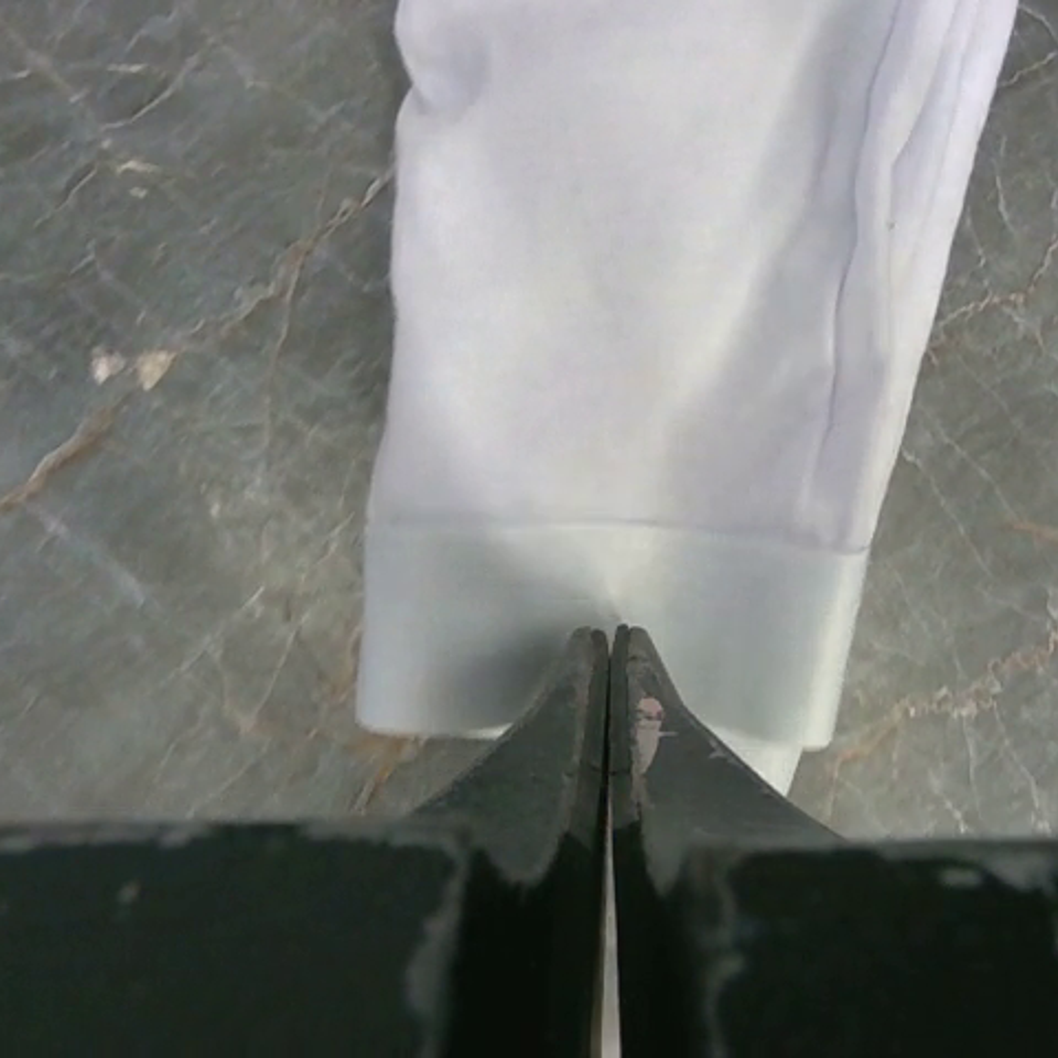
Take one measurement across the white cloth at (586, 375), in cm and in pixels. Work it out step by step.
True size ≈ 8.3 cm
Edges: (392, 364), (909, 395)
Apparent size = √((909 - 392)² + (395 - 364)²) = 518 px
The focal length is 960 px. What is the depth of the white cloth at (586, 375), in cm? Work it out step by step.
Distance = focal length · true size / apparent size = 960 · 8.3 / 518 = 15.4 cm
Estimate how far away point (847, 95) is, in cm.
15.0
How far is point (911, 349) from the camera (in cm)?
15.8
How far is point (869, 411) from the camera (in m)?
0.154
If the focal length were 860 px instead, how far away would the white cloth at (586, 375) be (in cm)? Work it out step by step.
Distance = focal length · true size / apparent size = 860 · 8.3 / 518 = 13.8 cm
